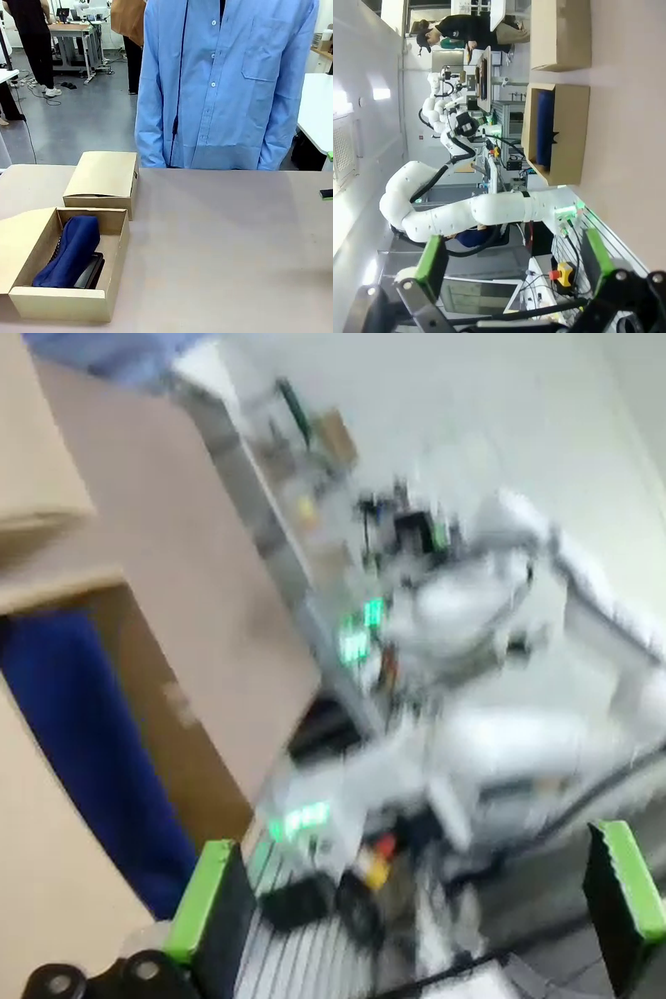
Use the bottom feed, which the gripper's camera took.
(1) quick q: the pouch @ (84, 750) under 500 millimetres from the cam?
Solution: yes
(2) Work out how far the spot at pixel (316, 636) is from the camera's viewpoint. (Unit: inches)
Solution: about 79.0 inches
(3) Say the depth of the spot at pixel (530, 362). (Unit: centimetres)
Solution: about 296.6 centimetres
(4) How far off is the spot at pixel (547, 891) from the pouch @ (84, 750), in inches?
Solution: about 132.4 inches
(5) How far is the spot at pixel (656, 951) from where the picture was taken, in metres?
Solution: about 0.083 metres
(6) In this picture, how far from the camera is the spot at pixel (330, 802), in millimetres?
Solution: about 989 millimetres
